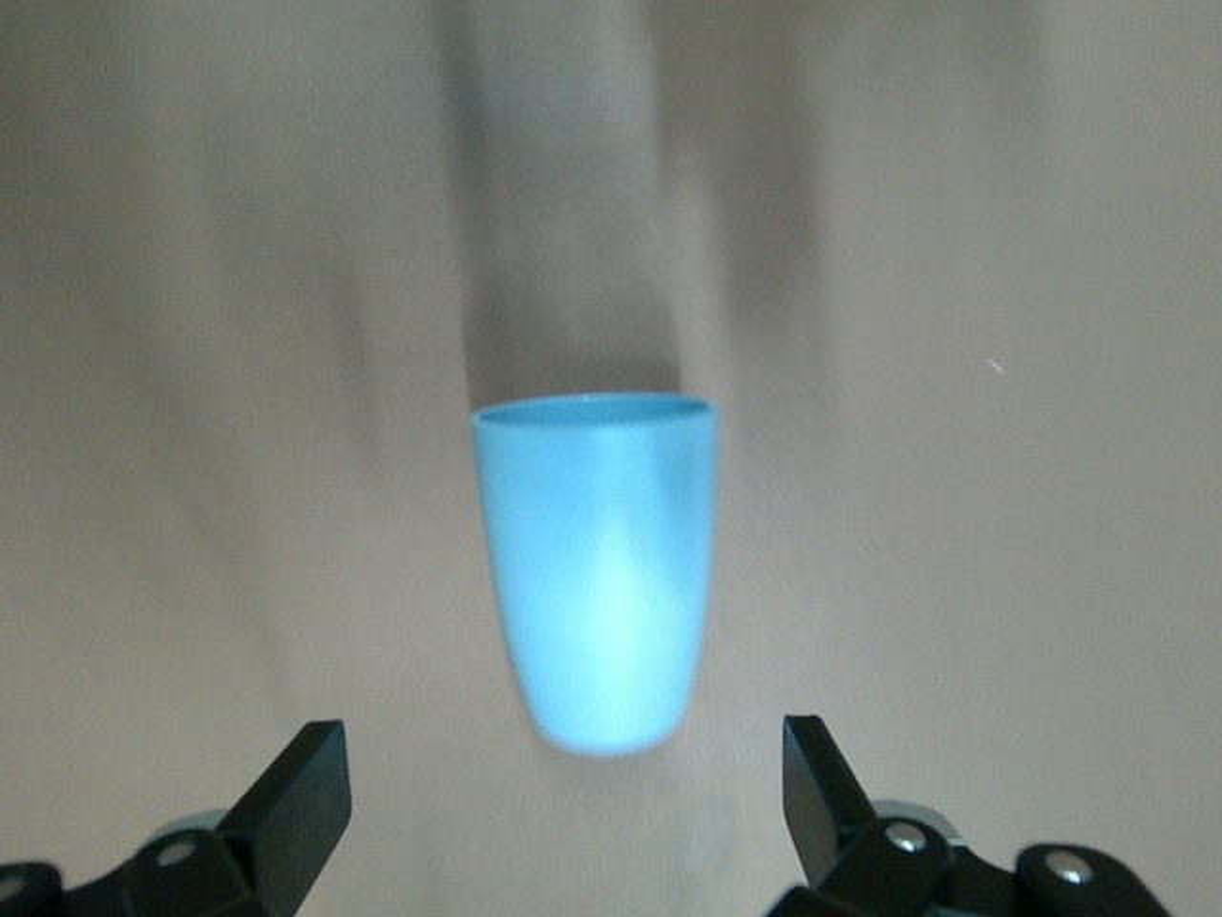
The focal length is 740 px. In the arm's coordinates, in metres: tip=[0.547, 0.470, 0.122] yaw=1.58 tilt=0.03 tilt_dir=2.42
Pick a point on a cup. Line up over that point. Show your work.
Cup: at (598, 562)
Where the gripper would land: (574, 637)
Gap right in the picture: about 0.007 m
Gap up in the picture: about 0.024 m
Picture right, in the arm's axes = (cos(yaw), sin(yaw)) = (cos(1.58), sin(1.58)) = (-0.009, 1.000)
Picture up, in the arm's axes = (-sin(yaw), cos(yaw)) = (-1.000, -0.009)
Move = gap right * picture right + gap up * picture up = 0.007 * (-0.009, 1.000) + 0.024 * (-1.000, -0.009) = (-0.024, 0.007) m
New position = tip + move = (0.547, 0.470) + (-0.024, 0.007) = (0.523, 0.477) m
Length of the move = sqrt((-0.024)^2 + 0.007^2) = 0.025 m
Lined up before the move (within 0.02 m)? 0.025 >= 0.02, so no
